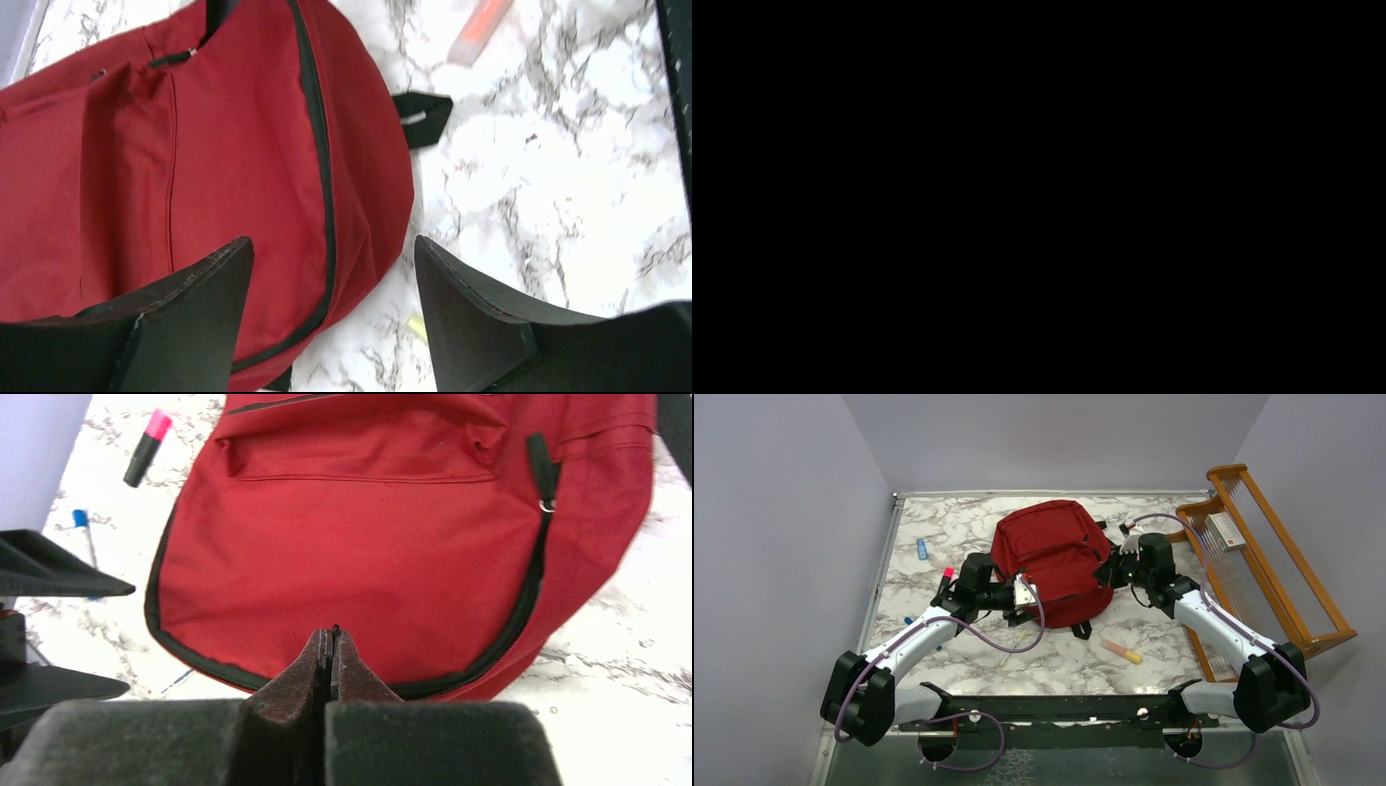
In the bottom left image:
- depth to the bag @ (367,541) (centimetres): 25.2
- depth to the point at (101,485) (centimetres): 51.3
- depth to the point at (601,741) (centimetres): 23.2
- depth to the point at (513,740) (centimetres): 3.1
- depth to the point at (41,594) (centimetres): 19.3
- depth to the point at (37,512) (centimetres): 59.7
